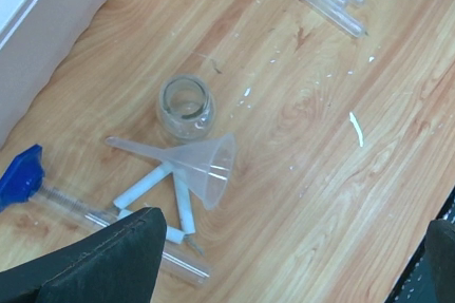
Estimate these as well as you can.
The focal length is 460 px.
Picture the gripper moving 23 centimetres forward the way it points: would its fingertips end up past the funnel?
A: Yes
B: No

A

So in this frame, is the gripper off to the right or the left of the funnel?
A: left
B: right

B

